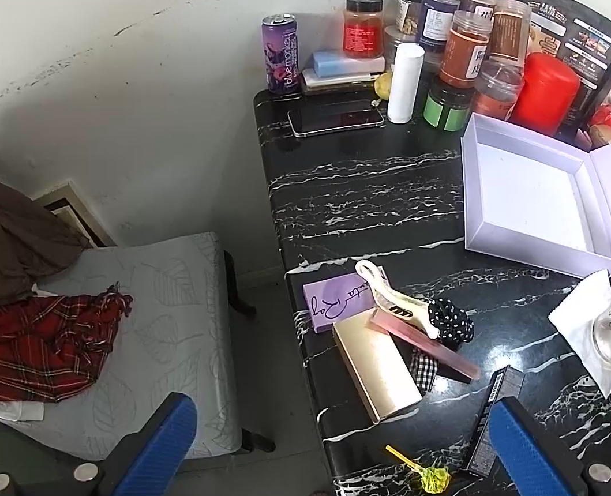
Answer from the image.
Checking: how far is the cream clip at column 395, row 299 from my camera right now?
The cream clip at column 395, row 299 sits about 31.6 cm away.
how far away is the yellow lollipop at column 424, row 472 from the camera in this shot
It's 25.4 cm away.
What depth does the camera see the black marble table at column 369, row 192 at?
Approximately 45.4 cm.
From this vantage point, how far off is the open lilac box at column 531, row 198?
44.2 cm.
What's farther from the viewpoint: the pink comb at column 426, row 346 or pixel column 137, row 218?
Pixel column 137, row 218, by depth.
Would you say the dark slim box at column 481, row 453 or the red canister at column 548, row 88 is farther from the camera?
My answer is the red canister.
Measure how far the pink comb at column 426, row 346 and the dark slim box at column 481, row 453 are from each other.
11.9 cm
